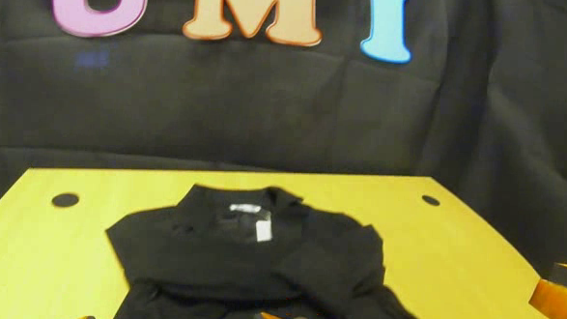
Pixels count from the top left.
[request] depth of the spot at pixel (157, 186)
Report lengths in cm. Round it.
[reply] The depth is 52 cm.
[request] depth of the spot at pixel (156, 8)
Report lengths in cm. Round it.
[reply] The depth is 59 cm.
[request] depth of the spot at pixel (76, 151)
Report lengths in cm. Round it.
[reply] The depth is 65 cm.
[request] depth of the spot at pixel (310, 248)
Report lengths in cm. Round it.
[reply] The depth is 35 cm.
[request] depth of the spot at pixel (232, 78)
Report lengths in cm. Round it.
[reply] The depth is 69 cm.
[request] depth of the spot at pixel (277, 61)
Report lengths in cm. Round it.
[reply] The depth is 70 cm.
